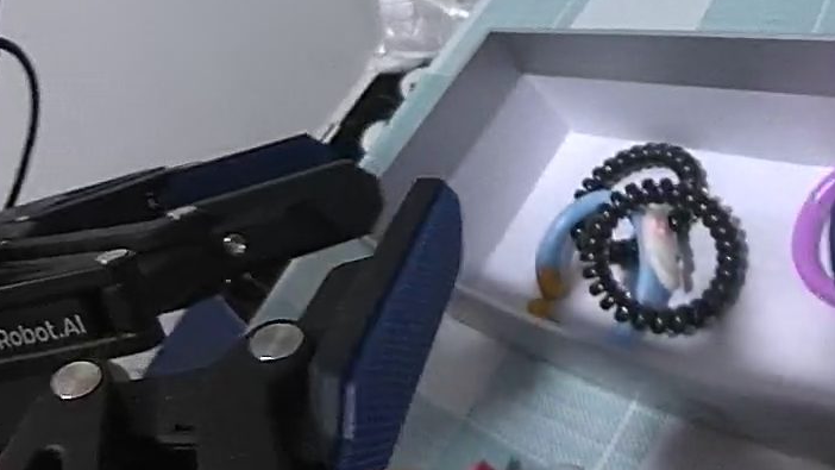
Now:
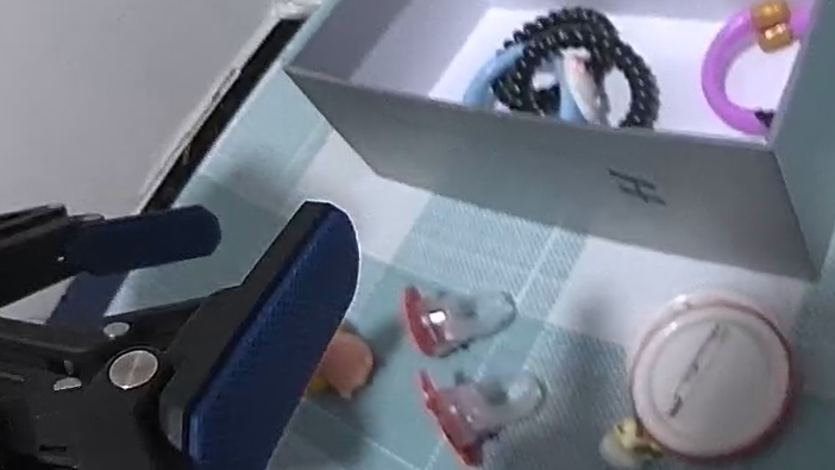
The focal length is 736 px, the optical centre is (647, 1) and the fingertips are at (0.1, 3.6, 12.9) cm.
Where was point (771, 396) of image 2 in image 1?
out of view
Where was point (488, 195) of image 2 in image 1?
[565, 358]
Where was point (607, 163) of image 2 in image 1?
[685, 359]
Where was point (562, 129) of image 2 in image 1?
[638, 309]
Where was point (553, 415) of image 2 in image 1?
out of view
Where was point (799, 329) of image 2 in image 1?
out of view
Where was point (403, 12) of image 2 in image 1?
[480, 136]
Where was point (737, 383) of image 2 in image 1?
out of view
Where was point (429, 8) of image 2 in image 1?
[507, 133]
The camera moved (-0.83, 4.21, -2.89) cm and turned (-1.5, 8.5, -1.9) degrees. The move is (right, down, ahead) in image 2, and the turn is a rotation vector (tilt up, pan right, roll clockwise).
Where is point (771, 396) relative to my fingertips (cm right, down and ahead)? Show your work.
In image 1: out of view, so can't triangulate
Estimated depth: about 15.6 cm
Right of the camera: about 2.9 cm
Down from the camera: about 9.4 cm
From the fingertips = (right, down, depth) - fingertips = (2.9, 9.4, 15.6) - (0.1, 3.6, 12.9) = (2.8, 5.8, 2.7) cm
Is that point where the fingertips would close? no
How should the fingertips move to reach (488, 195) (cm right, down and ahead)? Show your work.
In image 1: (565, 358)
Lens distortion: too large to triangulate
Estimated depth: about 23.3 cm
Right of the camera: about -5.3 cm
Down from the camera: about 6.4 cm
From the fingertips = (right, down, depth) - fingertips = (-5.3, 6.4, 23.3) - (0.1, 3.6, 12.9) = (-5.4, 2.8, 10.4) cm
Is that point where the fingertips would close? no
